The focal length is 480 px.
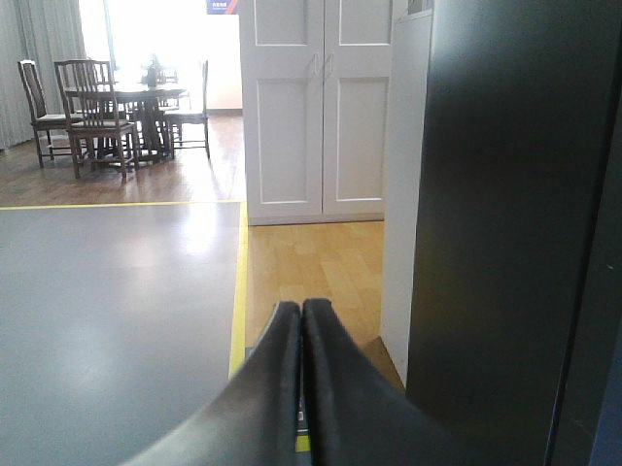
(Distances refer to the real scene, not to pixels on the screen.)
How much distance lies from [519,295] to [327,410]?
74.0 centimetres

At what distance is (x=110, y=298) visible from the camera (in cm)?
211.1

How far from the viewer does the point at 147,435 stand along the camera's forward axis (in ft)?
4.42

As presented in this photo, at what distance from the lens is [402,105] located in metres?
1.44

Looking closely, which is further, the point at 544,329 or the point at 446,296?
the point at 446,296

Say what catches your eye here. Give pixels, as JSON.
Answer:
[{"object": "dark wooden dining table", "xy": [147, 96]}]

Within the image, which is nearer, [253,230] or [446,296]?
[446,296]

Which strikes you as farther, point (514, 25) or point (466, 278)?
point (466, 278)

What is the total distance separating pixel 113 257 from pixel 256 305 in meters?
0.97

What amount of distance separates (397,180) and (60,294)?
1.59 metres

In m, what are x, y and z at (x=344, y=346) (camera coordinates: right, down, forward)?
(0.009, 0.026, 0.092)

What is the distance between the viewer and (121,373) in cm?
161.2

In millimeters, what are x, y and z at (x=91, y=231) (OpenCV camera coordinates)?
(-1254, 118, 2922)

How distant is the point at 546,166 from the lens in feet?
2.12

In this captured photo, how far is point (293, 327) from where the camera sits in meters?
0.10

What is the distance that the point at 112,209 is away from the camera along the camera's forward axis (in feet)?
11.01

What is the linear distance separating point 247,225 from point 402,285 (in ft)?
5.25

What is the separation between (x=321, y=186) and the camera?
2.91 meters
